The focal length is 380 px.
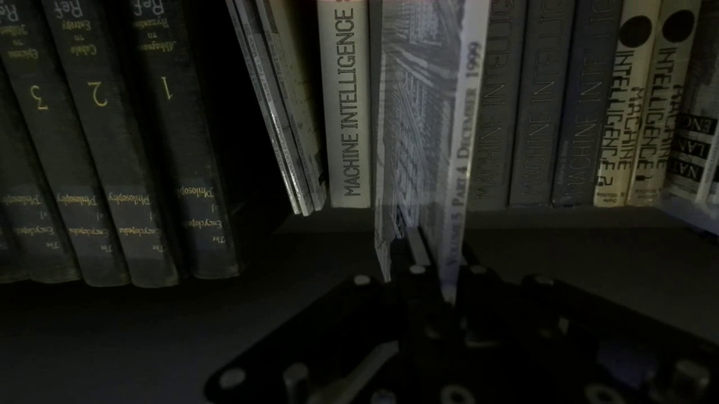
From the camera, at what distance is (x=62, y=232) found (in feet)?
1.053

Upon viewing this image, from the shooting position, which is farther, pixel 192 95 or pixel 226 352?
pixel 226 352

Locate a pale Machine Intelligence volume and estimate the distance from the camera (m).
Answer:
(346,111), 0.344 m

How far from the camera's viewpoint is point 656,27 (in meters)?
0.305

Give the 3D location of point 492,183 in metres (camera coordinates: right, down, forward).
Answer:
(0.127, -0.017, 0.350)

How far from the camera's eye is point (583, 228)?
1.751 ft

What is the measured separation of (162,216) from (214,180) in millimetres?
51

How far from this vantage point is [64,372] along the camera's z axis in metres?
0.334

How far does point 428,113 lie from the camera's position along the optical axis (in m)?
0.133

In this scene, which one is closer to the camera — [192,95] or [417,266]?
[417,266]

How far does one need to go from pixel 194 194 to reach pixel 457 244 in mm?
241

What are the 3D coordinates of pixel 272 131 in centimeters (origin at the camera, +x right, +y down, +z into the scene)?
(-6.7, -5.8, 31.6)

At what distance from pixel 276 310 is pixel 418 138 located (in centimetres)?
30.3

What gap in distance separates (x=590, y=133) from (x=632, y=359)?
0.977ft

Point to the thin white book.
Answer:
(449, 128)

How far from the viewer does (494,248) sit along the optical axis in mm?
493

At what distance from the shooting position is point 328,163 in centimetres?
36.3

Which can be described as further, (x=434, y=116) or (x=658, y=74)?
(x=658, y=74)

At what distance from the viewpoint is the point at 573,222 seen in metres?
0.534
